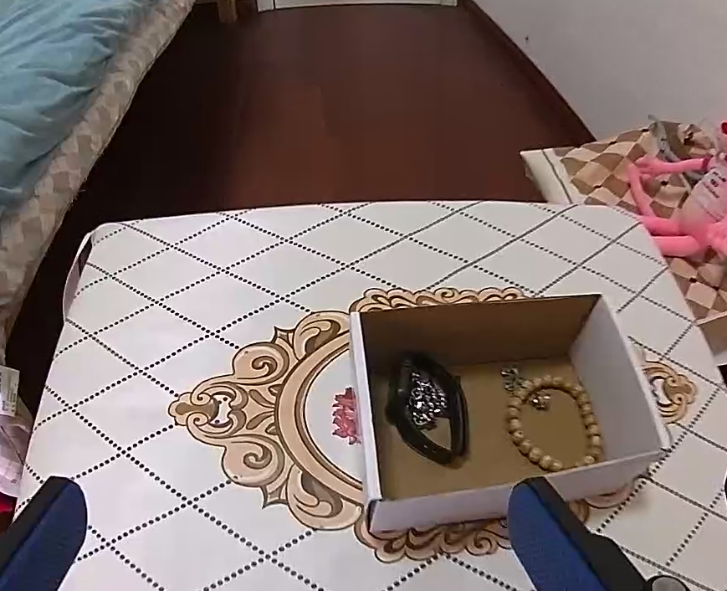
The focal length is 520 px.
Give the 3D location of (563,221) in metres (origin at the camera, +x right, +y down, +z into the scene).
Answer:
(0.202, -0.076, 0.487)

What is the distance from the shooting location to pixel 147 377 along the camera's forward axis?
359 mm

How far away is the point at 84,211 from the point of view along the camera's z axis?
116.5 centimetres

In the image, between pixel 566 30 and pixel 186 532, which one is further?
pixel 566 30

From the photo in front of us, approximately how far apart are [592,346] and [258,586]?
0.905ft

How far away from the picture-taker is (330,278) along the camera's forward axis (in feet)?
1.406

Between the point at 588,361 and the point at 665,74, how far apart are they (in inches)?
36.55

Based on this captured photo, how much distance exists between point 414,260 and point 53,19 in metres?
0.676

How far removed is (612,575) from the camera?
0.237 ft

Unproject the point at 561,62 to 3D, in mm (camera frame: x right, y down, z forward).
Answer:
(633, -722, 1400)

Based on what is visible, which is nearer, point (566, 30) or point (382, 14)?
point (566, 30)

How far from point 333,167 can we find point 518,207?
2.800ft

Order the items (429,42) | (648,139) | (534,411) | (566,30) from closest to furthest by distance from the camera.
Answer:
(534,411) → (648,139) → (566,30) → (429,42)

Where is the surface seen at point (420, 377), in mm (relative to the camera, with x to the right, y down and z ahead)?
(39, 56, 347)

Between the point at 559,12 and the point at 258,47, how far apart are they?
3.693 feet

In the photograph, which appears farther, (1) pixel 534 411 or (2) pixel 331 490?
(1) pixel 534 411

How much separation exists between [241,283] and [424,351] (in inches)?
6.61

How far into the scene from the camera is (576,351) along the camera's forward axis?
36.8 centimetres

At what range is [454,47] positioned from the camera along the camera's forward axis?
1.850 metres

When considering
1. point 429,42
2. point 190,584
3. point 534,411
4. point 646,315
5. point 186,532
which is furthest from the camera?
point 429,42

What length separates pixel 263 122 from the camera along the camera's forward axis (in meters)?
1.422

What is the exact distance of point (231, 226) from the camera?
0.468m

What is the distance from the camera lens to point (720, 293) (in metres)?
0.753
